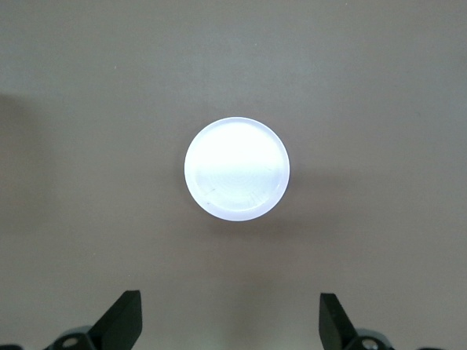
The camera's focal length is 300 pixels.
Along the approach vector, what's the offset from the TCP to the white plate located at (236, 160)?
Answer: 390 millimeters
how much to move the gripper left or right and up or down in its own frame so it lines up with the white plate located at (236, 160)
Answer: 15 millimeters to the left and 67 millimeters up
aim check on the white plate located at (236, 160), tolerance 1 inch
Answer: no
